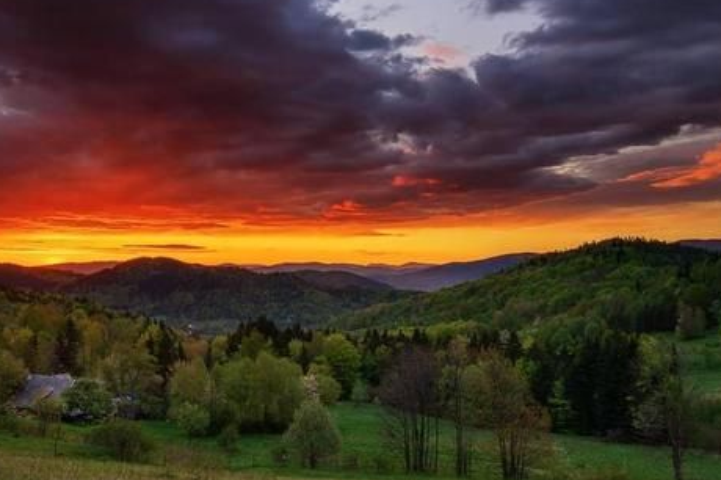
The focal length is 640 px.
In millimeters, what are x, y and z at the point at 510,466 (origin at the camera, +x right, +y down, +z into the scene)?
(13121, 19884, 58194)

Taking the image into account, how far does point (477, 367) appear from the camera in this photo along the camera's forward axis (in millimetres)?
72319

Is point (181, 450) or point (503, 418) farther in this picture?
point (503, 418)

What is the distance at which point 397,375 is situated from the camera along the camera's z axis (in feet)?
198

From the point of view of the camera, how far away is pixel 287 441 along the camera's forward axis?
55577mm

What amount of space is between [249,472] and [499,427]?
26730 millimetres

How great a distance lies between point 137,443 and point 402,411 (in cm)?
2722

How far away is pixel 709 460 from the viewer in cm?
7303

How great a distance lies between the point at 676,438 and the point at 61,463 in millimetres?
53889

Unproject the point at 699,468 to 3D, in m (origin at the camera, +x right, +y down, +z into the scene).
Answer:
(35.16, 23.57, 69.38)

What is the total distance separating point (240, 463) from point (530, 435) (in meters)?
28.0

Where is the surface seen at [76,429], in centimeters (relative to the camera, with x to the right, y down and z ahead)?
(-3201, 2116, 7185)

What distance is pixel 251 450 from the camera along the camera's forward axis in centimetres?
7858

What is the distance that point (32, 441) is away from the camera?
4292cm

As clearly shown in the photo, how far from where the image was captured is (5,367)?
7674 centimetres

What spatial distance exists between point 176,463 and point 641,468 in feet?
176

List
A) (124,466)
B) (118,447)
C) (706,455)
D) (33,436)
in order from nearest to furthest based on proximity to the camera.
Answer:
(124,466) < (118,447) < (33,436) < (706,455)

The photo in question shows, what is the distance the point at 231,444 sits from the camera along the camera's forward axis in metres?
77.8

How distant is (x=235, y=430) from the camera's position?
80505 mm

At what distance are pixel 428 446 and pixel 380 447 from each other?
8167 mm

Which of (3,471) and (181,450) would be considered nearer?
(3,471)

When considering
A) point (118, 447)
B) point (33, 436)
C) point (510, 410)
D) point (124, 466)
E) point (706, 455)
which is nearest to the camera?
point (124, 466)
